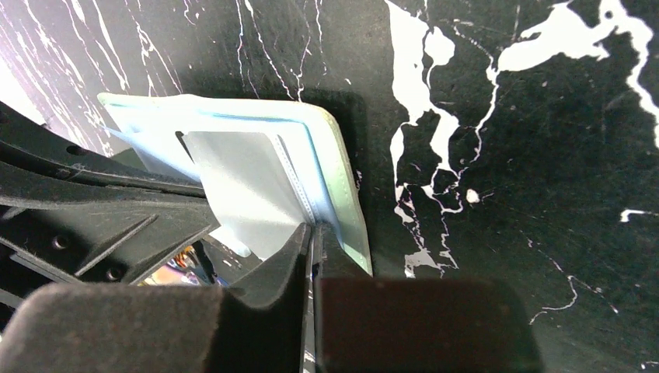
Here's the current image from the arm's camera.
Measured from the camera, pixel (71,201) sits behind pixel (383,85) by 4.9cm.
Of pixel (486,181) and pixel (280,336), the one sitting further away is pixel (486,181).
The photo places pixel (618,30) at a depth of 6.0cm.
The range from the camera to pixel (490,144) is 8.7cm.
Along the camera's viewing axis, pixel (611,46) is 6.2cm out.
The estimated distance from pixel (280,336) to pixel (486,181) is 7.1cm.
